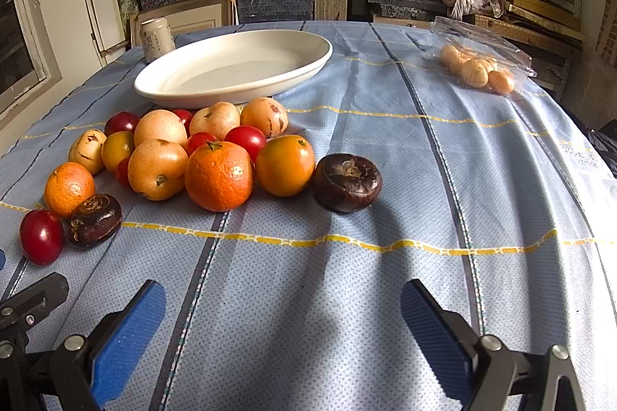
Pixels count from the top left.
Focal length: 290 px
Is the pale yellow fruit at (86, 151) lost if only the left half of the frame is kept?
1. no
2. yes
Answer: 1. no
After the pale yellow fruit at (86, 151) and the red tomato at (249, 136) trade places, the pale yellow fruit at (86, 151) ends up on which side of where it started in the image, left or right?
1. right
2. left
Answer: 1. right
